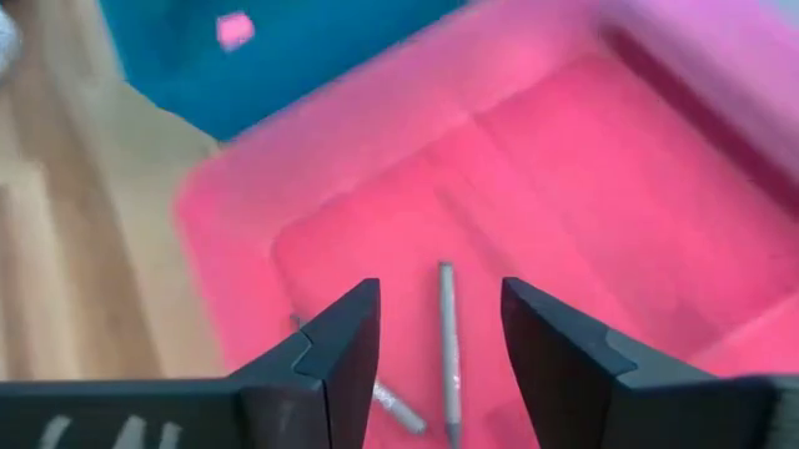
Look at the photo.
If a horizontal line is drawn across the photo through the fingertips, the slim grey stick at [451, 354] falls below it.
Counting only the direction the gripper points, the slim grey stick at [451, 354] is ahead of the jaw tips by 6cm.
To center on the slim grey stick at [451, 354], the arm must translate right.
